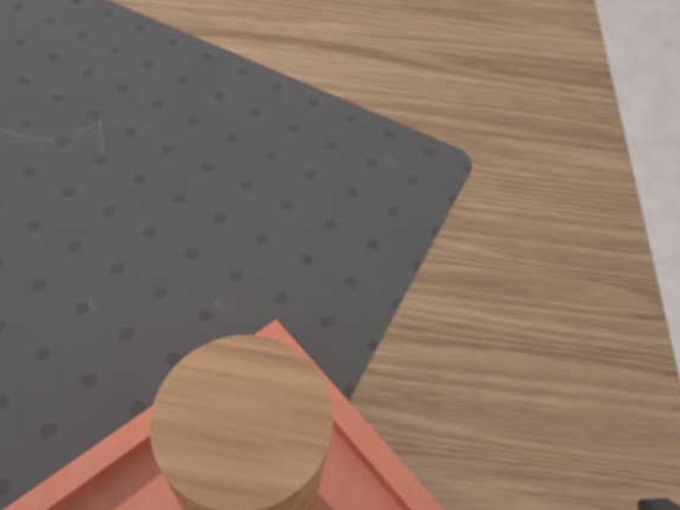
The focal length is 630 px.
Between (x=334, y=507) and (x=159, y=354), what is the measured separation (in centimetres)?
8.0

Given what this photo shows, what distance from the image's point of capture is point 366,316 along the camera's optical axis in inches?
9.46

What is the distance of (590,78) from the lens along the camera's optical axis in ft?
1.084

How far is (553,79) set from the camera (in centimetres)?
32.7

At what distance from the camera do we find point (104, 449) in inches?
7.65

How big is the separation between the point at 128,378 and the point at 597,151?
23.1cm

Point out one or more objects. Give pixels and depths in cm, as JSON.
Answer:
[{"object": "cylinder", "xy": [243, 436], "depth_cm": 12.4}]

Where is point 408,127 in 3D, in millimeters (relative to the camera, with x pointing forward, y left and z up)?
(298, -32, 60)

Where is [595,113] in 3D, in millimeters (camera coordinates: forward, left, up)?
(316, -128, 71)

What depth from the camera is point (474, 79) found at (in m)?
0.322

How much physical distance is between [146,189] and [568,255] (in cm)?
17.8

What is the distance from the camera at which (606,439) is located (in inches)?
8.74

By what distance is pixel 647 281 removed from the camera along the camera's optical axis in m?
0.261

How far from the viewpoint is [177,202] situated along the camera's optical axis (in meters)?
0.262

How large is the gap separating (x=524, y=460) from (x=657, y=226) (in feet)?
3.856
